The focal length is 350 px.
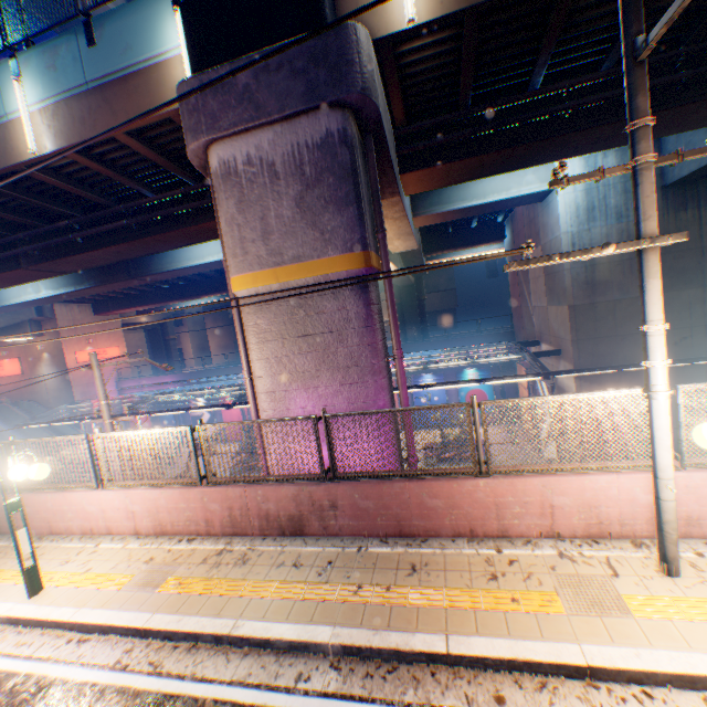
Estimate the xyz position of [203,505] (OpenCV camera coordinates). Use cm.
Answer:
(-289, 294, 684)

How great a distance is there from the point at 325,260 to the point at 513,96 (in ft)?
23.8

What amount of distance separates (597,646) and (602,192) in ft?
52.1

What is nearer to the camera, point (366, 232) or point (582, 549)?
point (582, 549)

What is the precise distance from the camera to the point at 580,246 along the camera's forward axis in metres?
14.5

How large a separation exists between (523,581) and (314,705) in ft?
9.60

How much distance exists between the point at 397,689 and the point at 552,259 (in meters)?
5.11

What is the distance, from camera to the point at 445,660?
154 inches

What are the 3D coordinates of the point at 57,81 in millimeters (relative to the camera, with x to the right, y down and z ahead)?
(-7543, -6951, 9023)

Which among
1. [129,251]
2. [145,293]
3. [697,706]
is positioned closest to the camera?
[697,706]

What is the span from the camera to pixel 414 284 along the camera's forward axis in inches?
1455

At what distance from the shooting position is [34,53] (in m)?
9.08

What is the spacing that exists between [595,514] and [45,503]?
1074 centimetres

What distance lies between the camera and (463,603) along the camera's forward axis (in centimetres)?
450

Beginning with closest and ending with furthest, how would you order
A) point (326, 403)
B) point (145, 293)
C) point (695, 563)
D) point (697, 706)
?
1. point (697, 706)
2. point (695, 563)
3. point (326, 403)
4. point (145, 293)

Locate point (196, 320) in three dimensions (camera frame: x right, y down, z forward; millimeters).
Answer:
(-26065, -5396, 58531)

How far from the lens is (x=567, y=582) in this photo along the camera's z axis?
459cm

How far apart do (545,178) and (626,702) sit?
1623 centimetres

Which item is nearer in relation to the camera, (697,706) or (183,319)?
(697,706)

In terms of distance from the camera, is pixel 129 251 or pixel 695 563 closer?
pixel 695 563

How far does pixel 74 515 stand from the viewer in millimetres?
7664

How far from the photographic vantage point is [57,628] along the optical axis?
5.33 metres

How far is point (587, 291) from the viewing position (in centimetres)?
1467
